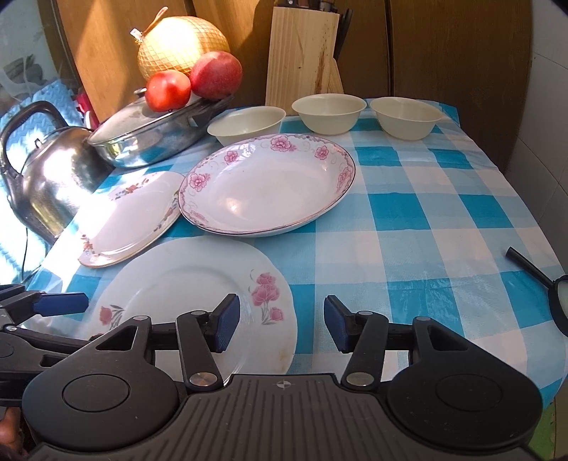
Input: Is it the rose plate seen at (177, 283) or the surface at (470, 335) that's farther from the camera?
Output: rose plate seen at (177, 283)
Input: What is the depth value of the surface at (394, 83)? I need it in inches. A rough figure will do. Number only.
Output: 18
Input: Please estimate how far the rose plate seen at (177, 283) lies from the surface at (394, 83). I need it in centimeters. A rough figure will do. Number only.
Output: 54
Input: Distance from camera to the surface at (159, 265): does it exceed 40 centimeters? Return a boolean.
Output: false
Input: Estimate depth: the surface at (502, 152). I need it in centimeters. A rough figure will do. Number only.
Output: 50
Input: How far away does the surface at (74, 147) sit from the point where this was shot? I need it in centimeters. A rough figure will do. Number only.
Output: 37
